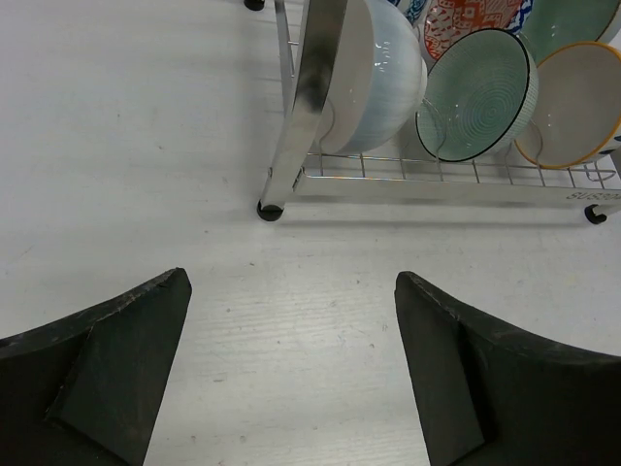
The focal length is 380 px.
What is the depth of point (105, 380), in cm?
9.0
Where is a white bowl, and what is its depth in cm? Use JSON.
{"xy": [378, 83], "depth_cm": 24.2}
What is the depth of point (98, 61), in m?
0.354
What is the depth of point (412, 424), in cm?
30.4
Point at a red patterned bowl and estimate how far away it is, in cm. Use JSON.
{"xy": [451, 19], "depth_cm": 41.1}
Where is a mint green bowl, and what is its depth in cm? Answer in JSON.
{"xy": [479, 101], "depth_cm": 32.7}
